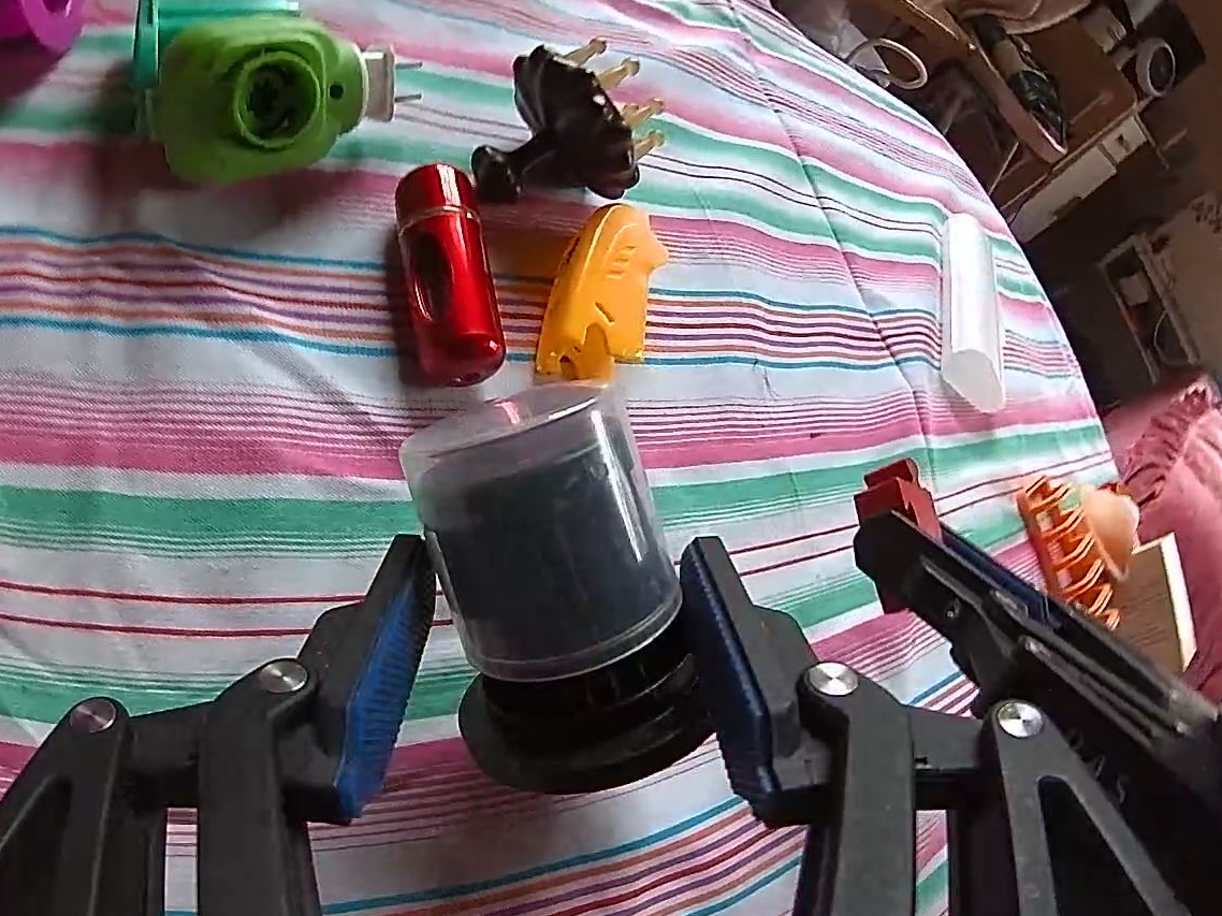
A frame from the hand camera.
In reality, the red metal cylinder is 26 millimeters wide.
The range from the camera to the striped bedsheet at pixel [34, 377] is 134 millimeters.
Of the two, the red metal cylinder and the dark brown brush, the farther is the dark brown brush.
